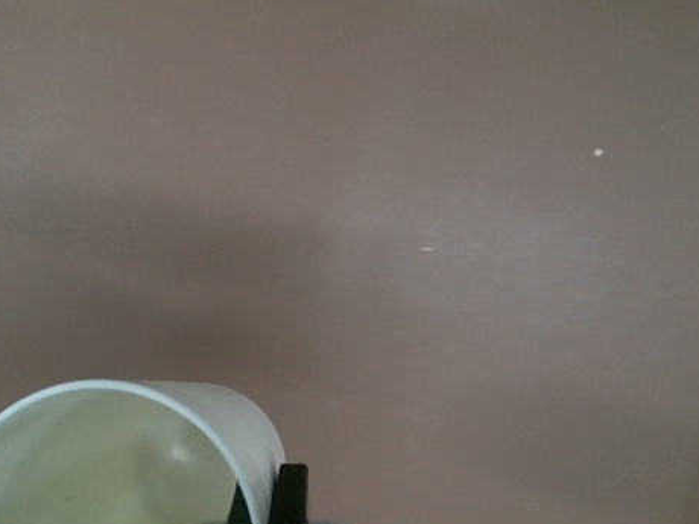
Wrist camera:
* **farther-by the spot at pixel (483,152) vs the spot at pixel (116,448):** 21.4cm.
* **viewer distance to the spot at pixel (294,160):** 39.5cm.
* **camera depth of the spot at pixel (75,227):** 39.5cm.
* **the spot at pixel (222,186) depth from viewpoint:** 39.5cm.
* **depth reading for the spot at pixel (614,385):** 39.8cm.
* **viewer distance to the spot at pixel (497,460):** 39.8cm.
